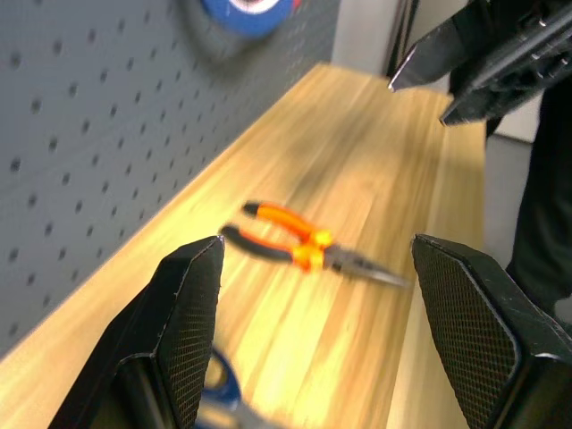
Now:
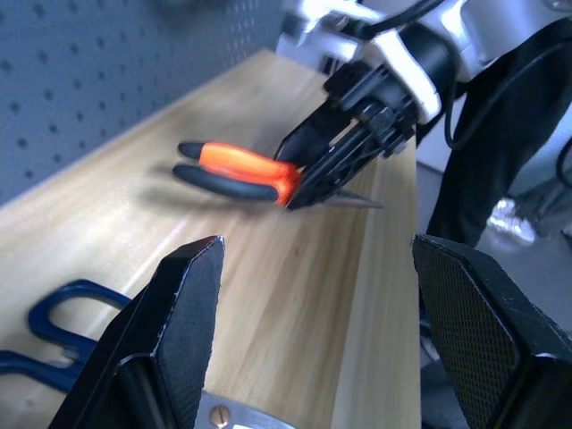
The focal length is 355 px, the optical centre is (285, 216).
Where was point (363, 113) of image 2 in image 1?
moved
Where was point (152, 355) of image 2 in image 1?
on the gripper
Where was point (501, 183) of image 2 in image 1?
out of view
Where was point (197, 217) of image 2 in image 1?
[257, 254]
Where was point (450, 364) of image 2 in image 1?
on the gripper
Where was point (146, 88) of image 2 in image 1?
[207, 137]
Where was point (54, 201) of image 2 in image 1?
[142, 251]
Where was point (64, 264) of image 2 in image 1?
hidden
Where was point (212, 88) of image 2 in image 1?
[268, 117]
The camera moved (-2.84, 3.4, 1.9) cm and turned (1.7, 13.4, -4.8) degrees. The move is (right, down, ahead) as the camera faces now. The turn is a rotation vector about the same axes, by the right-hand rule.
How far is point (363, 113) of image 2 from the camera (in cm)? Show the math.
Match in image 1: it moved, so can't triangulate
Depth by eye ≈ 21.9 cm
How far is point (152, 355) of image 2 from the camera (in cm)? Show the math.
Match in image 1: it moves with the camera, so can't triangulate
Depth by eye ≈ 5.9 cm
